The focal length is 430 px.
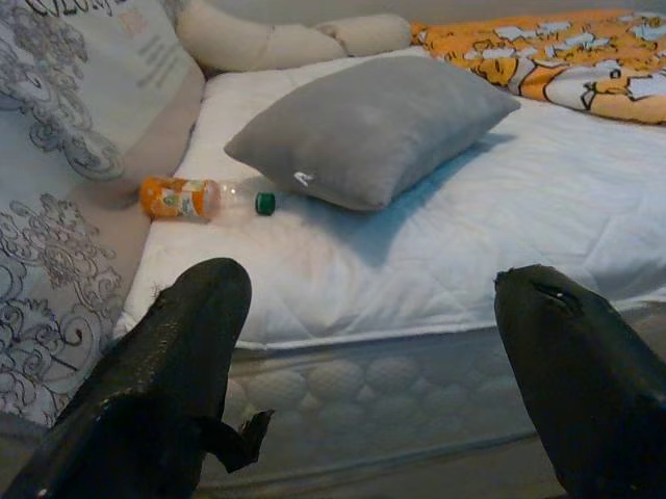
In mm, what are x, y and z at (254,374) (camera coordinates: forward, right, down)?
(467, -90, 135)

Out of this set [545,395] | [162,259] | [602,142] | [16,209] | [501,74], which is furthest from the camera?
[501,74]

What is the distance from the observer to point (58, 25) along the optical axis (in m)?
0.574

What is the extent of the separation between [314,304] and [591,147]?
20.28 inches

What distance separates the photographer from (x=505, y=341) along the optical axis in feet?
0.317

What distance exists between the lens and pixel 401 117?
50.4 centimetres

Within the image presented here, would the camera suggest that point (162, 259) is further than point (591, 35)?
No

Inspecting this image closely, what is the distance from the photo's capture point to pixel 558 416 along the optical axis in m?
0.074

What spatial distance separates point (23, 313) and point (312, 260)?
27.7 cm

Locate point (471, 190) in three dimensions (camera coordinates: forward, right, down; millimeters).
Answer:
(580, 183, -82)

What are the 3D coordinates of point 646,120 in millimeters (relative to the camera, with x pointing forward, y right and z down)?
(707, 515, -218)

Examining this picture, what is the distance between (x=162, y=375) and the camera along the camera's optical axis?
6.1 centimetres

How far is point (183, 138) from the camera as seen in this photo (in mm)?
791

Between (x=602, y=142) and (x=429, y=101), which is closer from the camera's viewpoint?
(x=429, y=101)

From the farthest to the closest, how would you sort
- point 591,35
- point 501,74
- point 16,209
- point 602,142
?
point 591,35, point 501,74, point 602,142, point 16,209

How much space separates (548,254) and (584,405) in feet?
1.545

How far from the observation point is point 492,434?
23.06 inches

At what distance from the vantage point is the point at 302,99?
1.806ft

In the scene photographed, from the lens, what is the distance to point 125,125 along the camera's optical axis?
0.642 meters

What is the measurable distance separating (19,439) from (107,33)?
2.061 feet

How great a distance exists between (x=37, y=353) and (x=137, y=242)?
196mm

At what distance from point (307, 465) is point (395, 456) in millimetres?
121
